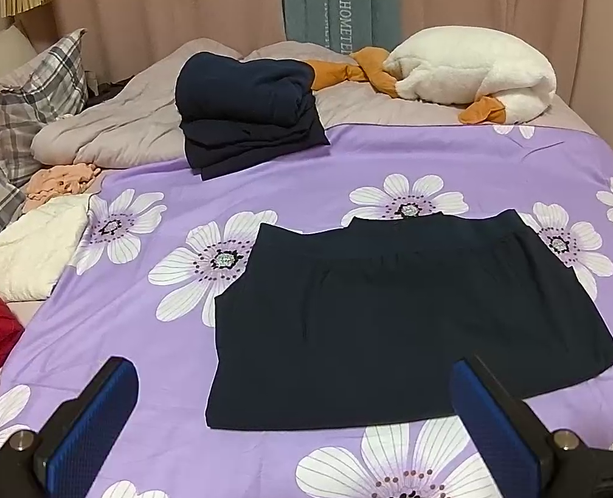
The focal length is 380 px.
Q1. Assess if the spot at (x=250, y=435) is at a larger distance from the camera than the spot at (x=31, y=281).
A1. No

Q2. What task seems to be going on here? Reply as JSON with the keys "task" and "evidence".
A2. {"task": "folding clothes", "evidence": "a dark garment is laid out on the bed with a folded dark bundle behind it"}

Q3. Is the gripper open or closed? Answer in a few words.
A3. Open, fingers wide apart.

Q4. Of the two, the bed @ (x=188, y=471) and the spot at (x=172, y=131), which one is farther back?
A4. spot at (x=172, y=131)

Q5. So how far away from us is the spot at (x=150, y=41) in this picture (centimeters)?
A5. 129.0

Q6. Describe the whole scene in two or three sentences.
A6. A purple sheet with large white flowers covers a bed, and a dark piece of clothing is spread out on it. Behind it are a folded dark bundle, a rumpled beige cover and a white plush item with orange parts, with plaid pillows at the left and curtains at the back. Two black and blue gripper fingers show at the bottom corners.

